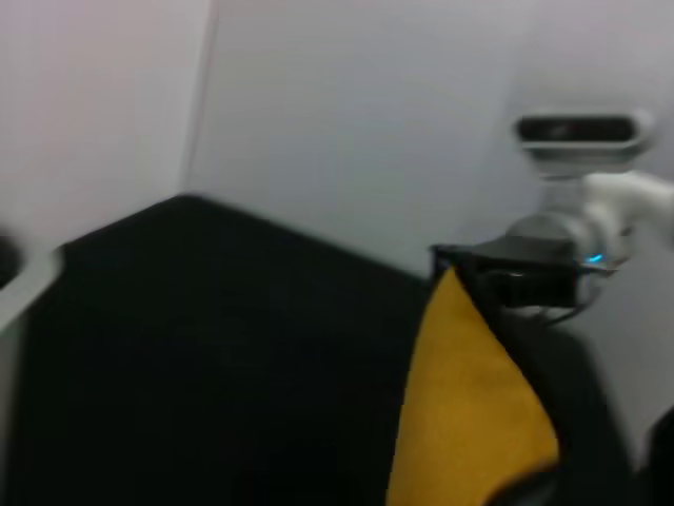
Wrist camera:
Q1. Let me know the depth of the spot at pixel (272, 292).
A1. The depth is 65.9 cm.

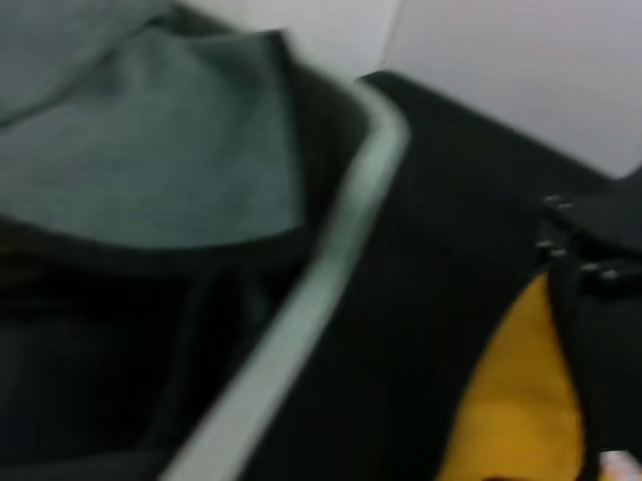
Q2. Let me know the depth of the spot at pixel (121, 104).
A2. The depth is 19.8 cm.

